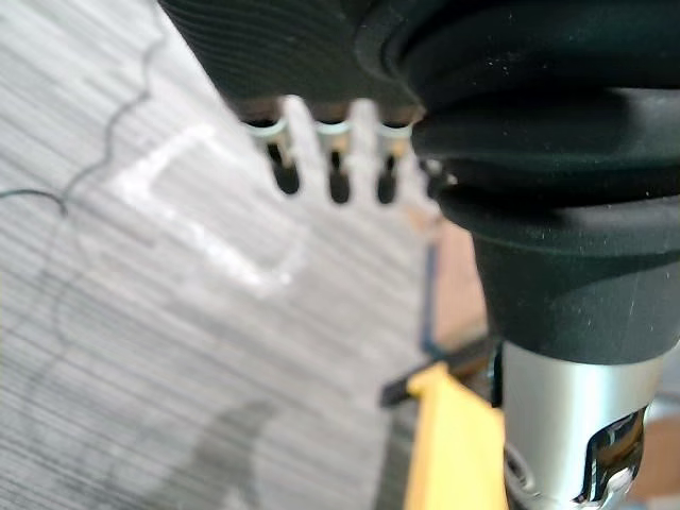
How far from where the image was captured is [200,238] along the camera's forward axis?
26.03 inches

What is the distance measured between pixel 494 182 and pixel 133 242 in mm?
669

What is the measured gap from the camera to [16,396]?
1.322ft

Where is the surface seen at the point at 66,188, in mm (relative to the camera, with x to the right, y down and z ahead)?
(-500, -137, 568)

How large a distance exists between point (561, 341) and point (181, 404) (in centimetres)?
55.6

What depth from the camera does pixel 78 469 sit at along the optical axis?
0.401 meters

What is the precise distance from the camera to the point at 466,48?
0.054 m

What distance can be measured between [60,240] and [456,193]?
0.668 metres

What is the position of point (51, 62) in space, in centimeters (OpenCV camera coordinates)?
(-62.2, -42.5, 66.2)

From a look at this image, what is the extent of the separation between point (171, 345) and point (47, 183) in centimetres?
35.8

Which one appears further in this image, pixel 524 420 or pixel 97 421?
pixel 97 421

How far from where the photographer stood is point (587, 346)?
0.219ft

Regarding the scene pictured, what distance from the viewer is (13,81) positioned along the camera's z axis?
0.600 m

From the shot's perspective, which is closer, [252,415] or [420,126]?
[420,126]

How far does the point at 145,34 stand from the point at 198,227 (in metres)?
0.592

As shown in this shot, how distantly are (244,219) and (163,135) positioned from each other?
10.22 inches

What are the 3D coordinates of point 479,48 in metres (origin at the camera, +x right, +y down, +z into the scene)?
(0.022, -0.036, 0.054)

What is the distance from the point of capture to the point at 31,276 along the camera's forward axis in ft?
1.561

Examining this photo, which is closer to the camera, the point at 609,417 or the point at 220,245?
the point at 609,417

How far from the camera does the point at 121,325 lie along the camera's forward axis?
0.506 metres

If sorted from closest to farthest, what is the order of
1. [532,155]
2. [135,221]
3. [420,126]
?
[532,155] < [420,126] < [135,221]

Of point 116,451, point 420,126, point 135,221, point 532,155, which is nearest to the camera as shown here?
point 532,155

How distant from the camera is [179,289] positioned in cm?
58.3
